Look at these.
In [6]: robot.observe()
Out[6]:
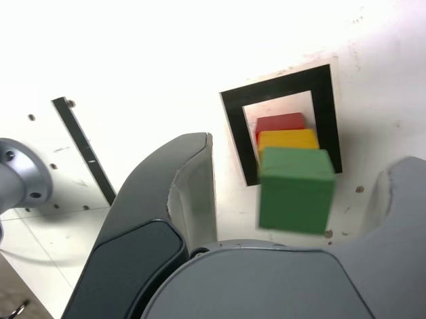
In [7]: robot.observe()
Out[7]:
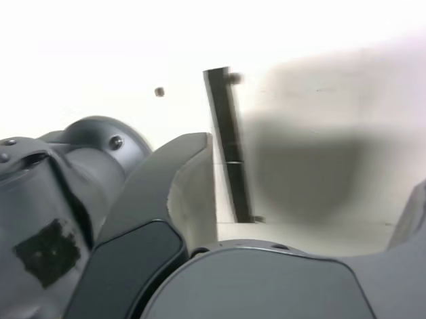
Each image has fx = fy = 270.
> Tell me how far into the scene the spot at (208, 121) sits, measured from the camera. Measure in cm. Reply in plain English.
Somewhere near 22.4 centimeters.
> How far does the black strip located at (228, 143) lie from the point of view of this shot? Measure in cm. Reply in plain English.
Looks like 22.9 centimeters.
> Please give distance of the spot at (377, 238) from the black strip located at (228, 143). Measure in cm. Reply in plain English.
Close to 16.2 centimeters.
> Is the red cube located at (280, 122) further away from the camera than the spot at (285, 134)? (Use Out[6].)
Yes.
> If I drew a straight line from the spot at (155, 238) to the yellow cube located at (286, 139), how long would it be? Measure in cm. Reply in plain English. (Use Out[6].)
roughly 14.3 centimeters
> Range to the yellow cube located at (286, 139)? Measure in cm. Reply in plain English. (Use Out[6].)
Depth: 19.0 centimeters.
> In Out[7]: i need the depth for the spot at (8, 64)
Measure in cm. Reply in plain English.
It's 24.0 centimeters away.
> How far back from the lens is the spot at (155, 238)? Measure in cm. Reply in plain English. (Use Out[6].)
It's about 6.9 centimeters away.
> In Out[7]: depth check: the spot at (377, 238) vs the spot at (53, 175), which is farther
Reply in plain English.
I think the spot at (377, 238).
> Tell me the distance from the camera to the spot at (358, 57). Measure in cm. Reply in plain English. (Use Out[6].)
I'd say 21.5 centimeters.
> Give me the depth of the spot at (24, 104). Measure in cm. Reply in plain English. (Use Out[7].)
Roughly 25.8 centimeters from the viewpoint.
